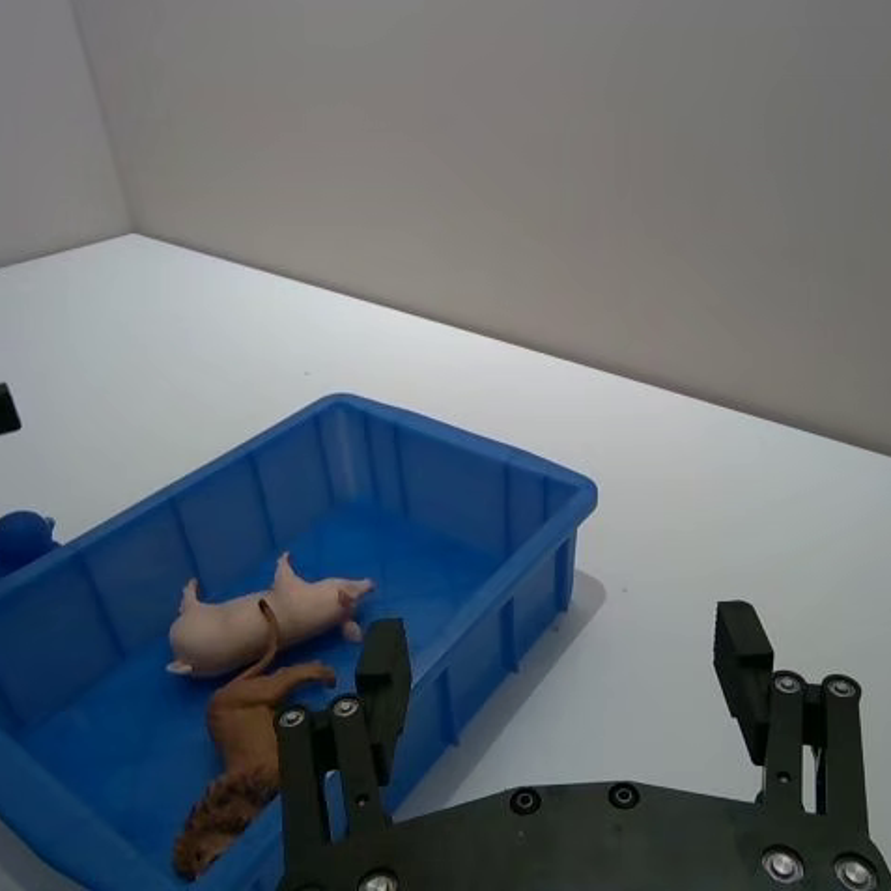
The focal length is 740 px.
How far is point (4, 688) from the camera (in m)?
0.302
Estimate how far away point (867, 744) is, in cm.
32.1
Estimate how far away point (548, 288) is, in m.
0.603
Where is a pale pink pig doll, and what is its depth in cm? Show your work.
Pixel: (217, 639)
Edges: (170, 634), (373, 585)
Size in pixels = √((373 − 170)² + (634 − 585)²) = 209 px
Real size ≈ 9.3 cm
Distance = focal length × real size ÷ size in pixels = 740 × 9.3 ÷ 209 = 32.9 cm
